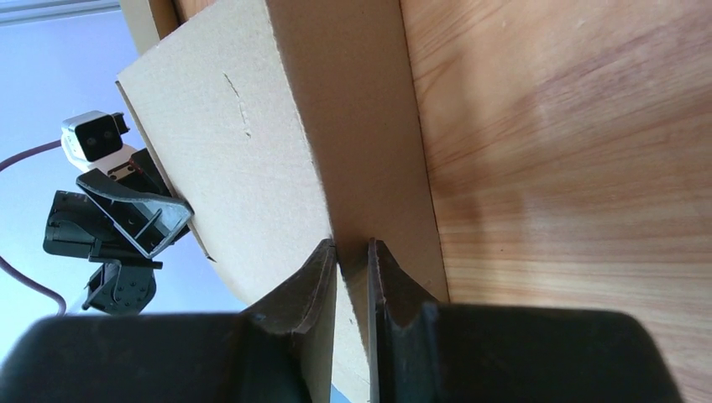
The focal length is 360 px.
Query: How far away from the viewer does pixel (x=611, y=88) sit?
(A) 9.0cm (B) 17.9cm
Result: A
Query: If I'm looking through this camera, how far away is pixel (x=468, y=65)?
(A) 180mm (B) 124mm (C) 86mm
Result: B
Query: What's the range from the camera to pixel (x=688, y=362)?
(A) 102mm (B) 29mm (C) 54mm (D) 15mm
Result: A
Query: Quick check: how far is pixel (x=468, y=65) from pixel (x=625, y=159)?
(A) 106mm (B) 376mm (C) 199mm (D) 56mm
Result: D
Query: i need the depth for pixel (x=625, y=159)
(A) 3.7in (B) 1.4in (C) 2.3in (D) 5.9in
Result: A
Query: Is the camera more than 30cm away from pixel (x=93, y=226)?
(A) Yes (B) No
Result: A
